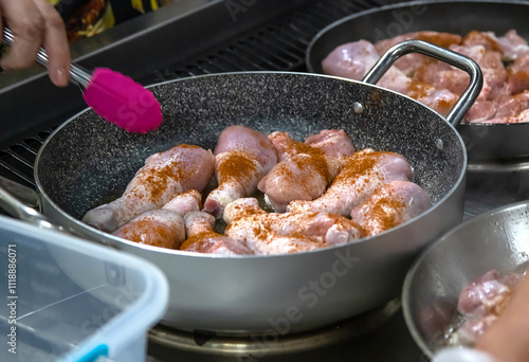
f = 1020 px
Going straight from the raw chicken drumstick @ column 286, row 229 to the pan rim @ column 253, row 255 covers 4.9 in.
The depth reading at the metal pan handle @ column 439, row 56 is 41.1 in.
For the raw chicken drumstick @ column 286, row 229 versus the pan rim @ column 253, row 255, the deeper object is the raw chicken drumstick.
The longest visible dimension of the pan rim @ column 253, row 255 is 13.3 in.
